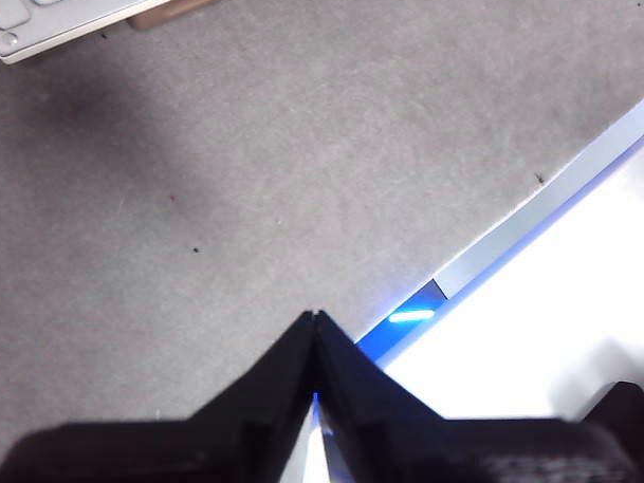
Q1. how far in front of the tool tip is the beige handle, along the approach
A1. 24.2 centimeters

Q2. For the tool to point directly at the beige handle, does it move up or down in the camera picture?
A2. Up

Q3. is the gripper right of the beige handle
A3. Yes

